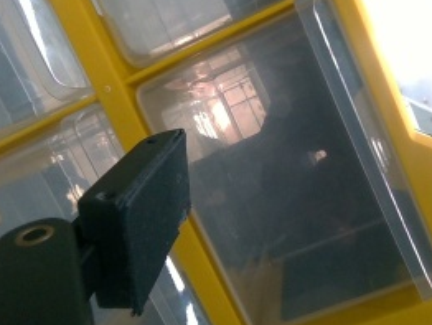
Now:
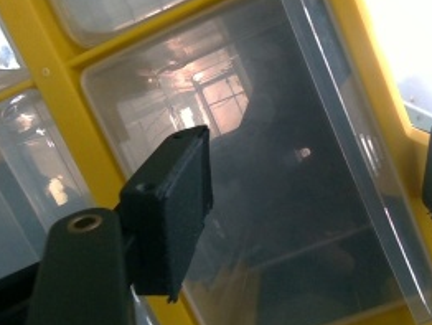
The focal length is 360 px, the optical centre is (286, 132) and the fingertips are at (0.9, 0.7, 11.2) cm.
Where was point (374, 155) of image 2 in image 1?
[383, 155]
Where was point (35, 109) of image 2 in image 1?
[98, 119]
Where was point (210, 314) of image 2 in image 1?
[243, 297]
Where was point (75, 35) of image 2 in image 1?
[129, 57]
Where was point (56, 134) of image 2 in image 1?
[114, 138]
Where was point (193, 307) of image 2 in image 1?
[231, 291]
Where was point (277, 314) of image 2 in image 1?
[303, 295]
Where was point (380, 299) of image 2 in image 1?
[391, 280]
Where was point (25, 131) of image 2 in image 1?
[90, 136]
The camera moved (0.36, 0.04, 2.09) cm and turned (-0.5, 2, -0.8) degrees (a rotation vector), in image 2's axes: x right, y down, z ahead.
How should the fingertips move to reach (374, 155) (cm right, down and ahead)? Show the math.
Match in image 1: (383, 155)
Lens distortion: small
With the camera's turn undone = (383, 155) rotated by (0.5, -2, 0.8) degrees = (369, 153)
Parallax in x = 369 - 374 = -5 px, too small to triangulate
Depth ≈ 10.5 cm
Right of the camera = (x - centre x) · depth / focal length = (374 - 286) · 10.5 / 360 = 2.6 cm
Down from the camera = (y - centre y) · depth / focal length = (155 - 132) · 10.5 / 360 = 0.7 cm
Offset = (right, down, depth) - fingertips = (2.6, 0.7, 10.5) - (0.9, 0.7, 11.2) = (1.7, 0.0, -0.7) cm
If I closed now, would that point be between the fingertips? yes
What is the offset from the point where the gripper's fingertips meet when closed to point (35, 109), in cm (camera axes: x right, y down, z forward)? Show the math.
Match in image 1: (98, 119)
Lens distortion: small
With the camera's turn undone = (98, 119) rotated by (0.5, -2, 0.8) degrees = (82, 113)
Parallax in x = 82 - 35 = 47 px
Pixels from centre = 82 - 286 = -204 px
Depth = (focal length · move right - pixels from centre · move ahead) / parallax = (360 · 0.36 - (-204) · 2.09) / 47 = (129.6 - (-426.36)) / 47 = 555.96 / 47 = 11.8 cm
Right of the camera = (x - centre x) · depth / focal length = (35 - 286) · 11.8 / 360 = -8.2 cm
Down from the camera = (y - centre y) · depth / focal length = (109 - 132) · 11.8 / 360 = -0.8 cm
Offset = (right, down, depth) - fingertips = (-8.2, -0.8, 11.8) - (0.9, 0.7, 11.2) = (-9.1, -1.5, 0.6) cm
If I closed now, would that point be between the fingertips? no
